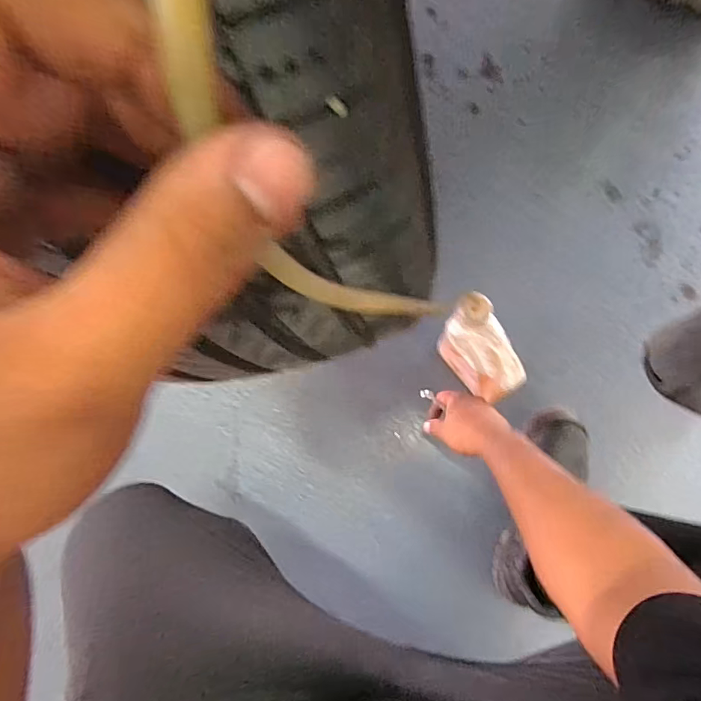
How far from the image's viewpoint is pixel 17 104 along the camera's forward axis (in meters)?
0.099

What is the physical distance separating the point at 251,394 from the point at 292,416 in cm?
7.1

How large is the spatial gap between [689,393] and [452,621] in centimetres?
62.0

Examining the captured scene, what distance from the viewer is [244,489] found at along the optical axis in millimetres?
790

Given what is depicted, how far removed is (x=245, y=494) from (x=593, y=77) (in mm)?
979

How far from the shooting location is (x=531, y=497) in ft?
1.439

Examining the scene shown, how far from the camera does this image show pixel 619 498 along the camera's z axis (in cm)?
74.5

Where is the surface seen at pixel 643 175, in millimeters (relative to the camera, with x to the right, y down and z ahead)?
(541, -320, 845)

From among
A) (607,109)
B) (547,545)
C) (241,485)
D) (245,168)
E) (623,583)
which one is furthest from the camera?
(607,109)

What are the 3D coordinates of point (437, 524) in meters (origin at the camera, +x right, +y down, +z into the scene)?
(0.139, 0.276, 0.736)

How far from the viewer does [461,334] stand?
0.646 meters

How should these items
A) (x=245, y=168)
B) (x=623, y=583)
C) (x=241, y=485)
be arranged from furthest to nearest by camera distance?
(x=241, y=485) → (x=623, y=583) → (x=245, y=168)

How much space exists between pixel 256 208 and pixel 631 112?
102.5 cm

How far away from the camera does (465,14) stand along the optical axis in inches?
37.67

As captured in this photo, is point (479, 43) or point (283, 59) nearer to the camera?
point (283, 59)

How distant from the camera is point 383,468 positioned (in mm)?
783

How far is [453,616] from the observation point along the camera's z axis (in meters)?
0.683

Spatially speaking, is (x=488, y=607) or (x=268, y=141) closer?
(x=268, y=141)

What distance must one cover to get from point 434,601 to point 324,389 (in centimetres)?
36.9

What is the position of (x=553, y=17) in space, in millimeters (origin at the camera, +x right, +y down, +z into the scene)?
(399, -637, 935)

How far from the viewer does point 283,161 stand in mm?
101

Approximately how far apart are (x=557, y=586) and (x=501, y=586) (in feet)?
1.161

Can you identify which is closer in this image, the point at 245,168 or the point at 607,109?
the point at 245,168
